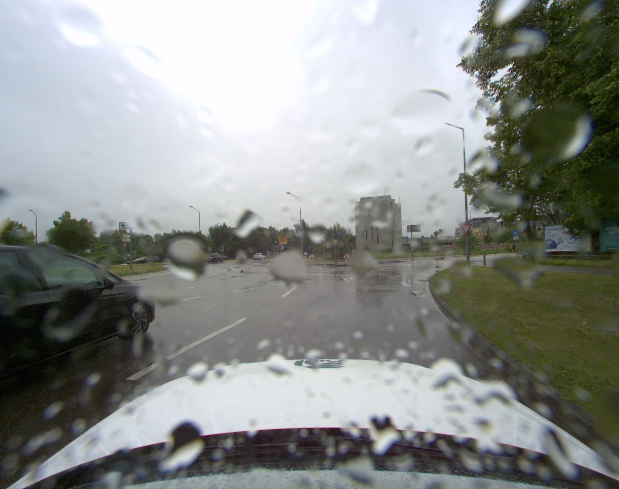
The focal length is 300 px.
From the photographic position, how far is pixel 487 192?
1430 cm

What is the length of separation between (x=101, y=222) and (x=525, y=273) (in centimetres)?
2427

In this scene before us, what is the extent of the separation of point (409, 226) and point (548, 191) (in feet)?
76.5

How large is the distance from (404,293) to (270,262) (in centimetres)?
4747

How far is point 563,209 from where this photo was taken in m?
8.34

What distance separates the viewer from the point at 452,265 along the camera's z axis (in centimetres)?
2095

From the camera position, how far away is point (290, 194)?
1763 inches

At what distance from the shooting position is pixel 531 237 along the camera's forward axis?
14.5m

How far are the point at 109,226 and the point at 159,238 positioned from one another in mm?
2897

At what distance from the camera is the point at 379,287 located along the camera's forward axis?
1121 centimetres

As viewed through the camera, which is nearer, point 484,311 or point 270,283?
point 484,311

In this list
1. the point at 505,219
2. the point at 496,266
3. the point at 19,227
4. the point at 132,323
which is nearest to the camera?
the point at 132,323

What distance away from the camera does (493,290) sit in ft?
30.9

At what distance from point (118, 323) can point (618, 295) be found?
12.3 metres

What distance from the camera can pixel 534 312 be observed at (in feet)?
20.9

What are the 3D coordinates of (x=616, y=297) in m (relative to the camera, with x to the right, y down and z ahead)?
(8.51, 1.46, 8.14)

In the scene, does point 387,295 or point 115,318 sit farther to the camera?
point 387,295

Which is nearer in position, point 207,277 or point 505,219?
point 505,219

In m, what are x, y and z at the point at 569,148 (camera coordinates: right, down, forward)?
(5.04, -1.83, 5.73)

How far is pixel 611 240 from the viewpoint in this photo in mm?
24150

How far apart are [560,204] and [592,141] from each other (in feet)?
37.6

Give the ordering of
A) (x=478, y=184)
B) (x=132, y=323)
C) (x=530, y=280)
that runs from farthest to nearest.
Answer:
1. (x=478, y=184)
2. (x=530, y=280)
3. (x=132, y=323)

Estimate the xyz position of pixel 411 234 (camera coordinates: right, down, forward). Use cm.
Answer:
(1204, -116, 3511)
